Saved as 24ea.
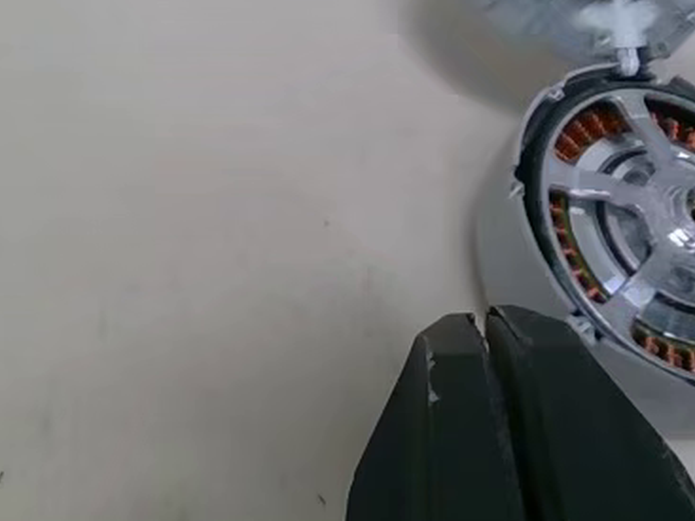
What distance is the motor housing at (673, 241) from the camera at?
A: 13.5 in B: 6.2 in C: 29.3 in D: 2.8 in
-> B
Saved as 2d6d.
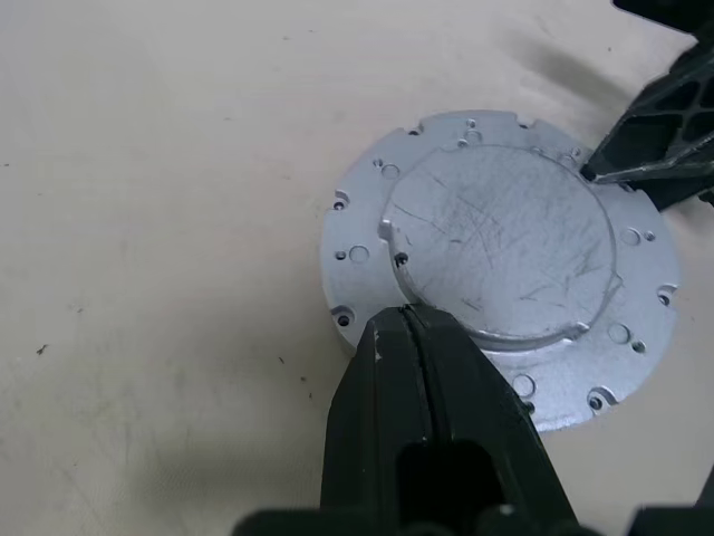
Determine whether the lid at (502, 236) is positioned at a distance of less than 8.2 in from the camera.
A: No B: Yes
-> B
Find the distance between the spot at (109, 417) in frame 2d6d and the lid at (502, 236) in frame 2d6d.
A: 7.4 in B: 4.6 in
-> B
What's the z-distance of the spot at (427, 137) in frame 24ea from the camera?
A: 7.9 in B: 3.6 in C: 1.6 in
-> A
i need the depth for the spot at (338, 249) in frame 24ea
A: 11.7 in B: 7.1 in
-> B
